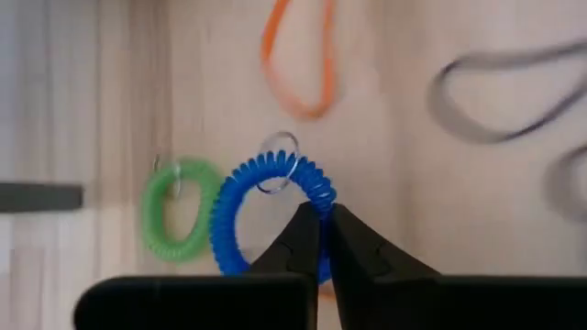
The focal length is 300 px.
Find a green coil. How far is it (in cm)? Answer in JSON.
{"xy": [196, 170], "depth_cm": 15.3}
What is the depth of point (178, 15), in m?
0.165
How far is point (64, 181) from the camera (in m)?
0.176
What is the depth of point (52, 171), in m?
0.179
